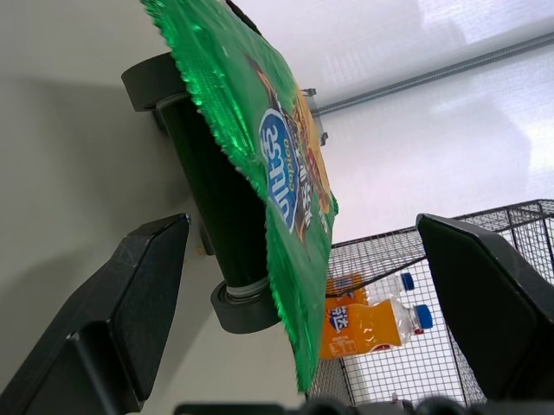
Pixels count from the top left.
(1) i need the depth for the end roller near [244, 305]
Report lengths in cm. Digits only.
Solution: 11.7
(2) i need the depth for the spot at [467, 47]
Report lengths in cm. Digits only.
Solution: 78.3
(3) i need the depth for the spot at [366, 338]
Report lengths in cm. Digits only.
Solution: 42.1
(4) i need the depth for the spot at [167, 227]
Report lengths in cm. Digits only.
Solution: 9.1
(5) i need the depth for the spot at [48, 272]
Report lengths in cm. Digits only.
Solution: 11.6
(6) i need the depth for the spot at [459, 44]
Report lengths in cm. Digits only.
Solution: 78.4
